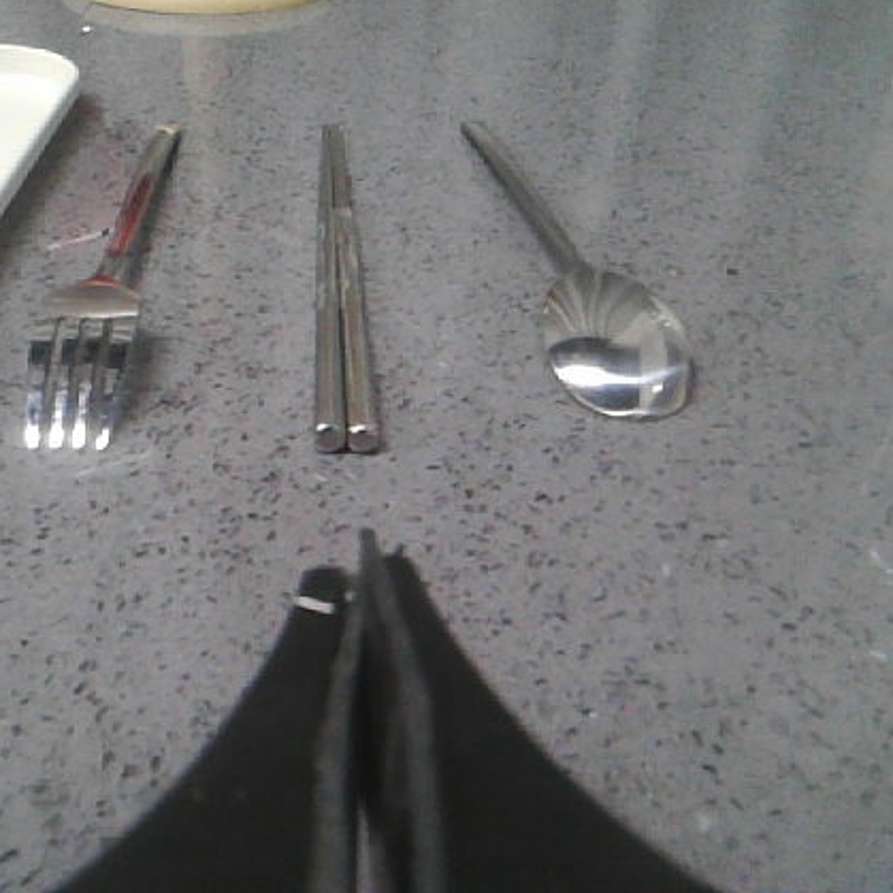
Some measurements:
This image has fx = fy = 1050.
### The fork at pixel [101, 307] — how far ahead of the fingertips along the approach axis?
~0.139 meters.

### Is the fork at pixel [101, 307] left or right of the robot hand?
Left.

